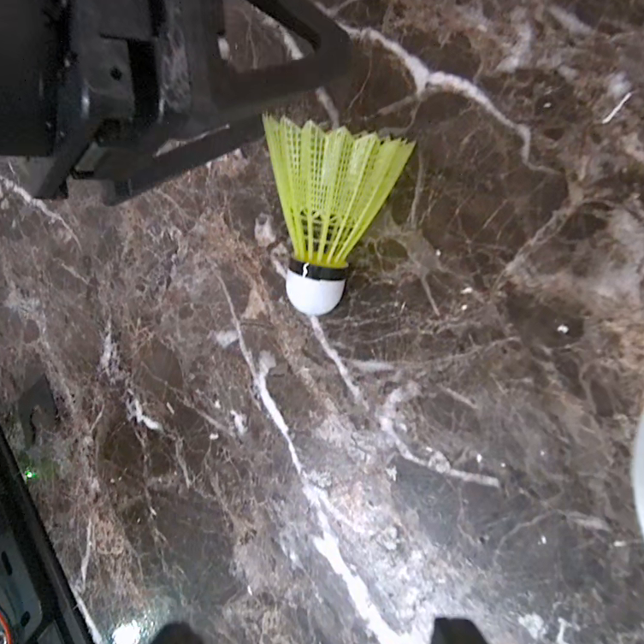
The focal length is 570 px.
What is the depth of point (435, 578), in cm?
23.7
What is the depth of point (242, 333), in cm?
29.9
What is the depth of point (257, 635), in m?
0.278
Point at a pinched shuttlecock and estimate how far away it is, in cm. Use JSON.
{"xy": [339, 170], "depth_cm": 22.4}
